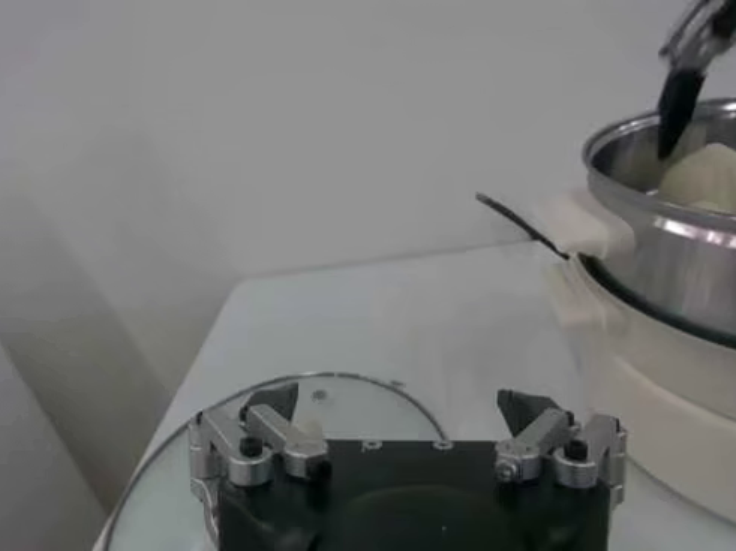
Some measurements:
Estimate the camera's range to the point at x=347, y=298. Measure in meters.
0.68 m

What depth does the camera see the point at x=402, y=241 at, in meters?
0.74 m

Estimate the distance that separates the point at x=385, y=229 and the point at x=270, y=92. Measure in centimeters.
25 cm

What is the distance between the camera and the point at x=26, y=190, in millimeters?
726 mm

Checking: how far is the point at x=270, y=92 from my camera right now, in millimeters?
643 mm

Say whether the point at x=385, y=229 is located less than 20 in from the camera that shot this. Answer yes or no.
no

